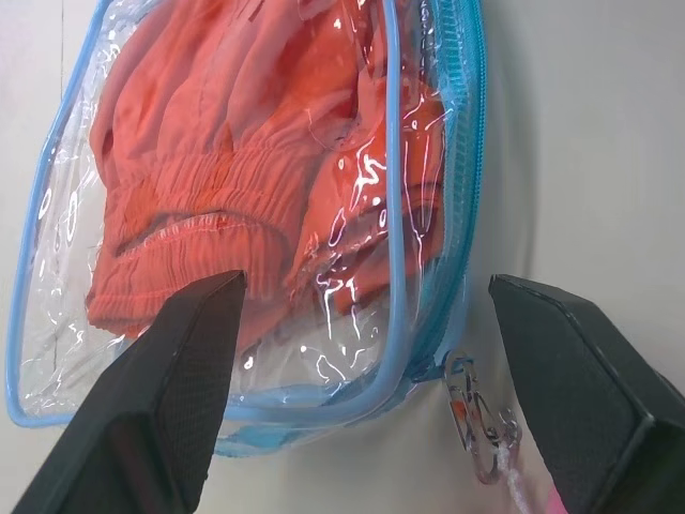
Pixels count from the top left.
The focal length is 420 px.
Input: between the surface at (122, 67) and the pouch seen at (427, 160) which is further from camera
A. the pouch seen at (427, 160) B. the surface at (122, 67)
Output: B
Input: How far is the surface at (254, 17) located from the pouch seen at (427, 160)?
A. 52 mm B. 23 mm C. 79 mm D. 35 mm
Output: C
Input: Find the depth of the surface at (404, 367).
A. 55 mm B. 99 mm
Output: B
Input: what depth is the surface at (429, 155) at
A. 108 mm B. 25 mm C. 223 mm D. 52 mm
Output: A
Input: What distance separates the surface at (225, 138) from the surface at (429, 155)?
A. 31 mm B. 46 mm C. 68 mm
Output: C
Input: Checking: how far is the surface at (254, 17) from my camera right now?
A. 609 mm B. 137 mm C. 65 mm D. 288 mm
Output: B
